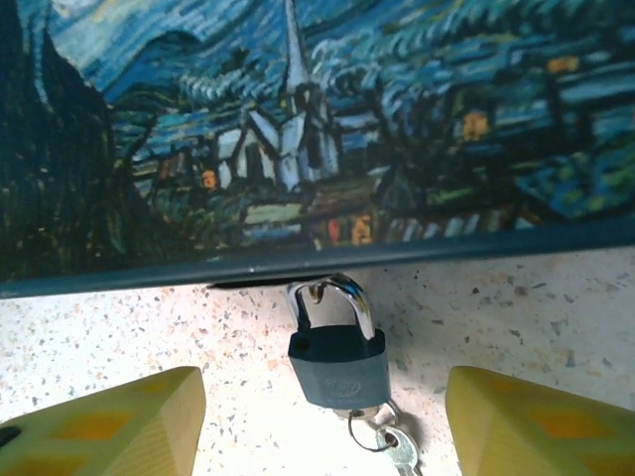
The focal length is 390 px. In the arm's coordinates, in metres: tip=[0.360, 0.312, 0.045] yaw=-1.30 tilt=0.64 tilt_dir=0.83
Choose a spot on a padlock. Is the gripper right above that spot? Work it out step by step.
Padlock: at (338, 361)
Going straight down, the gripper lands at: (330, 382)
Gap right in the picture ≈ 0.004 m
Gap up in the picture ≈ 0.005 m
Picture right, in the arm's axes = (cos(yaw), sin(yaw)) = (cos(-1.30), sin(-1.30)) = (0.267, -0.964)
Picture up, in the arm's axes = (-sin(yaw), cos(yaw)) = (0.964, 0.267)
Move = gap right × picture right + gap up × picture up = 0.004 × (0.267, -0.964) + 0.005 × (0.964, 0.267) = (0.006, -0.003) m
New position = tip + move = (0.360, 0.312) + (0.006, -0.003) = (0.366, 0.309) m
Distance to move = √(0.006² + (-0.003)²) = 0.007 m
Lined up (within 0.02 m)? 0.007 < 0.02, so yes
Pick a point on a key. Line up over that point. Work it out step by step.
Key: at (402, 451)
Going straight down, the gripper lands at: (330, 382)
Gap right in the picture ≈ 0.012 m
Gap up in the picture ≈ -0.028 m
Picture right, in the arm's axes = (cos(yaw), sin(yaw)) = (cos(-1.30), sin(-1.30)) = (0.267, -0.964)
Picture up, in the arm's axes = (-sin(yaw), cos(yaw)) = (0.964, 0.267)
Move = gap right × picture right + gap up × picture up = 0.012 × (0.267, -0.964) + (-0.028) × (0.964, 0.267) = (-0.024, -0.019) m
New position = tip + move = (0.360, 0.312) + (-0.024, -0.019) = (0.336, 0.293) m
Distance to move = √((-0.024)² + (-0.019)²) = 0.031 m
Lined up before the move (within 0.02 m)? 0.031 ≥ 0.02, so no
